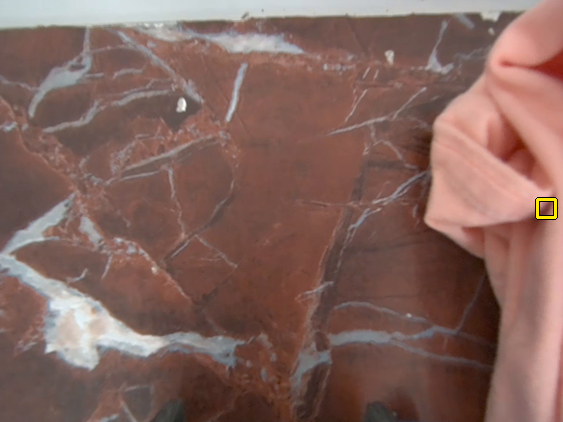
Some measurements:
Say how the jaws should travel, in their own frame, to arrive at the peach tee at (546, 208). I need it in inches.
2.9 inches to the right, 2.4 inches up and 0.5 inches forward

